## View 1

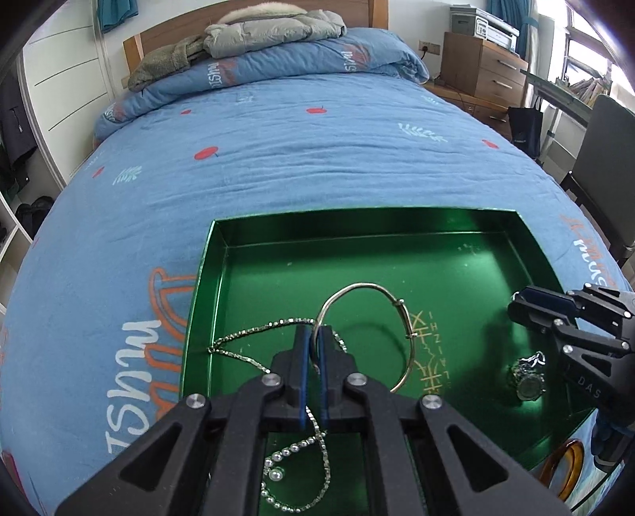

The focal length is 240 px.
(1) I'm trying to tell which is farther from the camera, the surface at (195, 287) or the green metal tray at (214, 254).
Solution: The green metal tray at (214, 254) lies farther out.
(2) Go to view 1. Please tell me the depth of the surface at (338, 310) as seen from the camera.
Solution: Around 0.168 meters.
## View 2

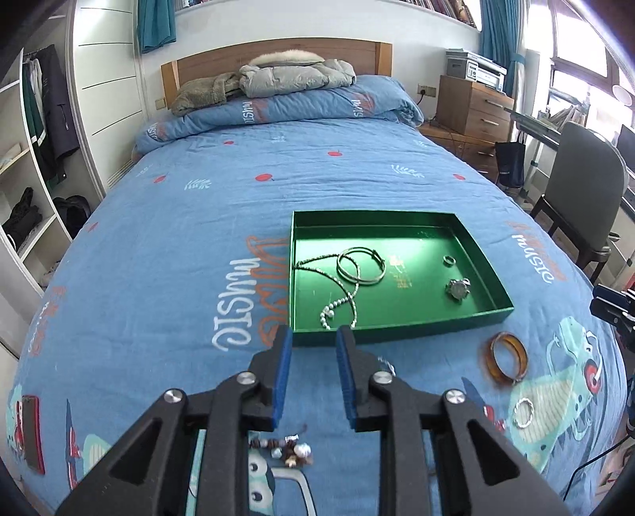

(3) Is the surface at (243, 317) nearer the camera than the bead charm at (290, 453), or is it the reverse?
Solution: Going with the bead charm at (290, 453).
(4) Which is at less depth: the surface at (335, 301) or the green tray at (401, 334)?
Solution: The green tray at (401, 334), I think.
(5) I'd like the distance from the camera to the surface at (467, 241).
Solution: Looks like 0.357 meters.
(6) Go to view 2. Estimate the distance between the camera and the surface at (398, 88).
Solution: Looks like 1.068 meters.
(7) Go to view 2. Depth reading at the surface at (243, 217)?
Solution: I'd estimate 0.437 meters.
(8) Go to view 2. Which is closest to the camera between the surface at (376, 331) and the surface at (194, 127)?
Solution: The surface at (376, 331) sits closer.
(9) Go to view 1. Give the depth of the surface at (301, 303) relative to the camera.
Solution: The surface at (301, 303) sits about 0.174 meters away.
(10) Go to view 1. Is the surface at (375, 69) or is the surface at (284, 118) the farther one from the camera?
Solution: The surface at (375, 69) is farther.
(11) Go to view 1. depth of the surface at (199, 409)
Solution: Depth: 0.062 meters.
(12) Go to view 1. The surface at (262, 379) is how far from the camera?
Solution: It's about 0.079 meters away.
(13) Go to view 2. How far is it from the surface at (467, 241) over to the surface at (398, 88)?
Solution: Close to 1.239 meters.
